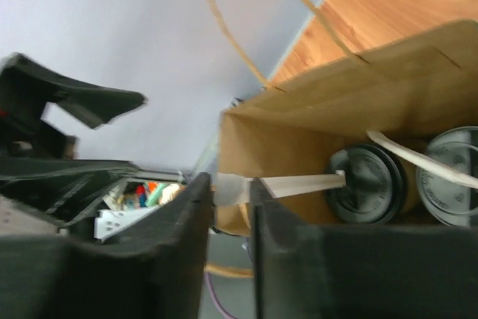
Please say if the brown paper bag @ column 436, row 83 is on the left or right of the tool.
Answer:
Right
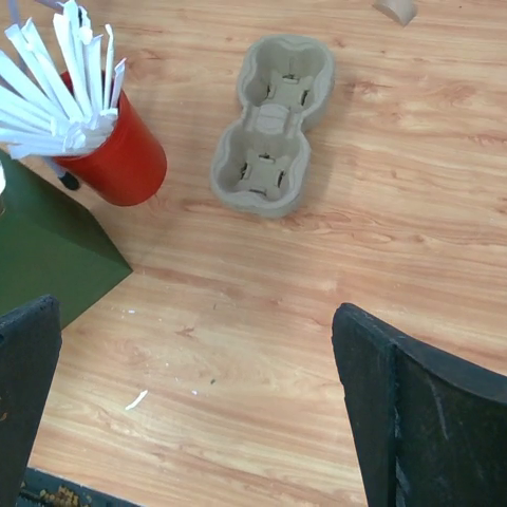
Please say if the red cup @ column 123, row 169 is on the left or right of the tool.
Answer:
Left
